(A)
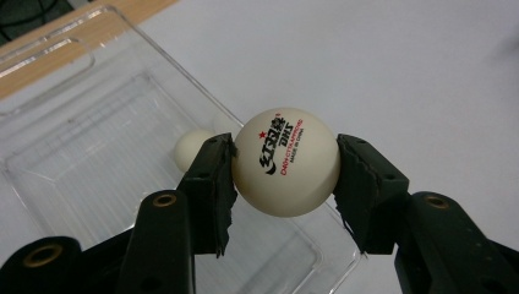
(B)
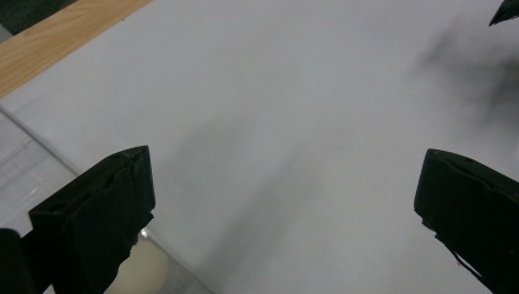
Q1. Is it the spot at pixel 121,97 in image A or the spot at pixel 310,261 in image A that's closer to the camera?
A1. spot at pixel 310,261 in image A

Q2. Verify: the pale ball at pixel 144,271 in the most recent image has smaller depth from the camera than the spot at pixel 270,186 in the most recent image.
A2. yes

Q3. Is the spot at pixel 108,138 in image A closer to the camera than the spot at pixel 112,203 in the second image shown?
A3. no

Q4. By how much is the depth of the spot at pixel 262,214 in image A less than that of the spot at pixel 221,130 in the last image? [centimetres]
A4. 3.5

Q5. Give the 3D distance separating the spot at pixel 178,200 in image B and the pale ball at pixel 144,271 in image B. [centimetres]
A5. 5.7

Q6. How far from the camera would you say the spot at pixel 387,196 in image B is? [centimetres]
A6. 23.6

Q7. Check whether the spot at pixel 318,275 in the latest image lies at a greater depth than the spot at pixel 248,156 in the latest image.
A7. no

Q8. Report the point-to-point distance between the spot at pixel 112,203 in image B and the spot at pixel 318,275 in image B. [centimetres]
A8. 18.2

